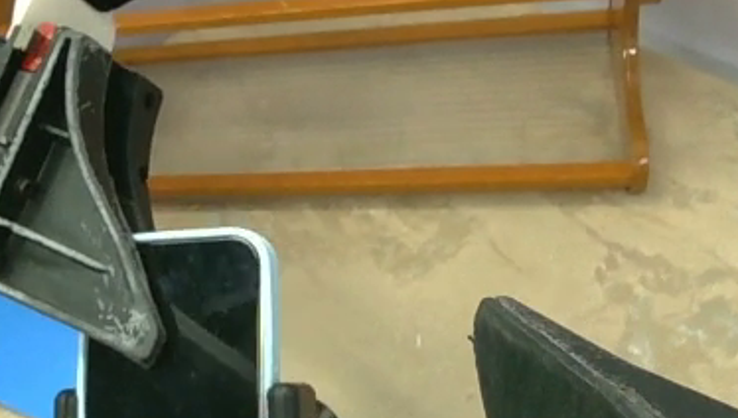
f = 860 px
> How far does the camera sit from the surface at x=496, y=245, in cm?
63.5 cm
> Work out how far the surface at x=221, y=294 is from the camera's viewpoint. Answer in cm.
29.4 cm
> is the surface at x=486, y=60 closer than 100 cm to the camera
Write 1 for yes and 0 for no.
1
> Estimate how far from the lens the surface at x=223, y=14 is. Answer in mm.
603 mm
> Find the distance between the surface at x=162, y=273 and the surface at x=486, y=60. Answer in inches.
19.7 in
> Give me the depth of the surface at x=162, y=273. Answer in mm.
300 mm
